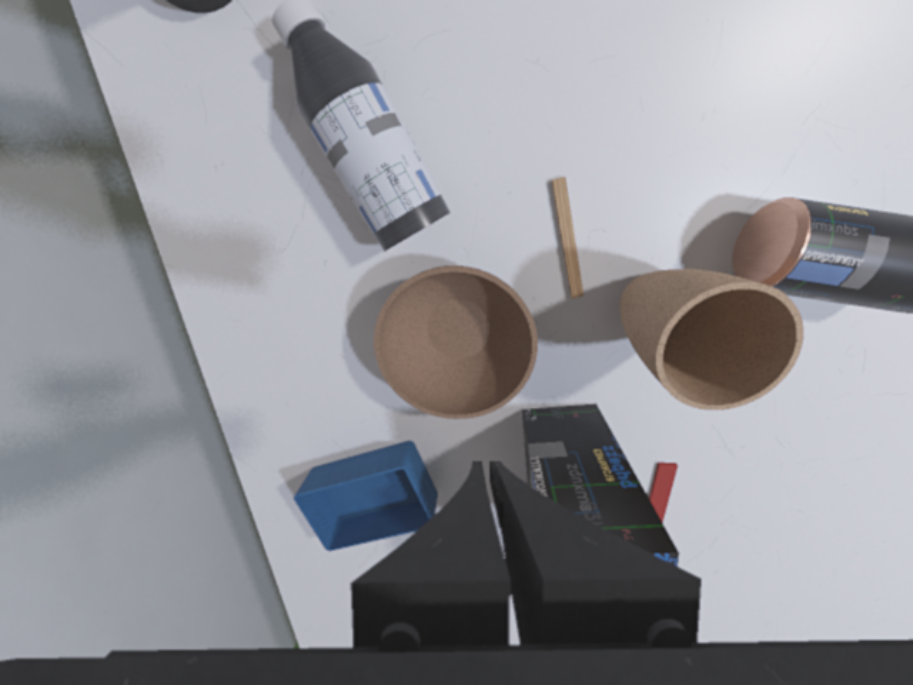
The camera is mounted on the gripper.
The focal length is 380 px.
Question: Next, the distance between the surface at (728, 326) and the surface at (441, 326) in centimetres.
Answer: About 22.3 centimeters

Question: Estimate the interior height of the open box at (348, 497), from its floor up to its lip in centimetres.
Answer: About 4.0 centimeters

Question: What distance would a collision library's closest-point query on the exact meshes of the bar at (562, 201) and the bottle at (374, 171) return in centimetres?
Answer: About 8.3 centimeters

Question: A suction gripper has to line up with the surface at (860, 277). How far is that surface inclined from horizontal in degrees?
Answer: About 20°

